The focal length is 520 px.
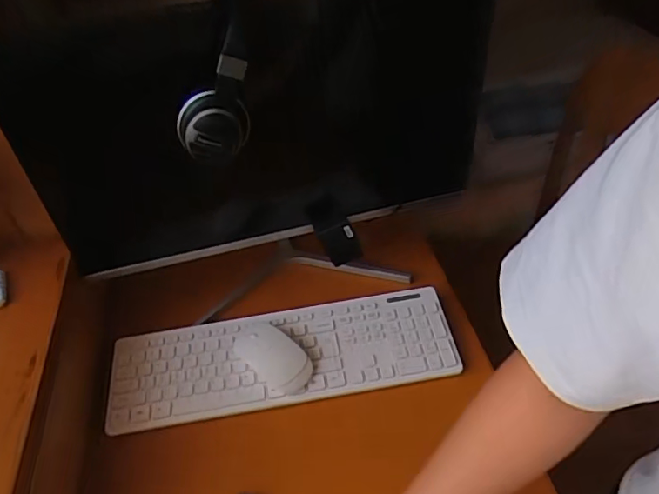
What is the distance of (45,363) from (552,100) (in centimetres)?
135.7

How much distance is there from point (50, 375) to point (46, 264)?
174 millimetres

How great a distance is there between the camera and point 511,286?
0.391 meters

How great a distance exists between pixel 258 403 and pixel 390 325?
194mm

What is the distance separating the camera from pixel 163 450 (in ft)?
1.971

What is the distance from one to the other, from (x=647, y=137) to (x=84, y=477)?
0.602m

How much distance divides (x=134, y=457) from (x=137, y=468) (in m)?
0.013

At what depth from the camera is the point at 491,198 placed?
1.289 meters

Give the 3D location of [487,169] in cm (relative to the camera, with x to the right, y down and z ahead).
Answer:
(41.7, -20.6, 137.9)

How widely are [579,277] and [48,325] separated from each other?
1.753ft

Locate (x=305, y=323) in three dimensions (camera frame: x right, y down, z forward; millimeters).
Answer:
(-31, 102, 690)

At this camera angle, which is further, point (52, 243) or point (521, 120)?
point (521, 120)

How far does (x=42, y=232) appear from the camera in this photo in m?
0.695

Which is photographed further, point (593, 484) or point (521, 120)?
point (521, 120)

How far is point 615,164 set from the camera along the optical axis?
0.276m

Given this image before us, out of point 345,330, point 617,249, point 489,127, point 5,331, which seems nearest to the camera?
point 617,249

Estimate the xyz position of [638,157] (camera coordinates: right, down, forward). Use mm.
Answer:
(154, -45, 260)

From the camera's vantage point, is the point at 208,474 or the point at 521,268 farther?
the point at 208,474

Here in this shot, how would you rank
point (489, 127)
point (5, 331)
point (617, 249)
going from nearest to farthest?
point (617, 249), point (5, 331), point (489, 127)

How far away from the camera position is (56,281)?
642mm

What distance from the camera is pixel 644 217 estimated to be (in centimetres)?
25.2

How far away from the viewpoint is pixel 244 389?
2.074 ft

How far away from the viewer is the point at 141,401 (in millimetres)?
632
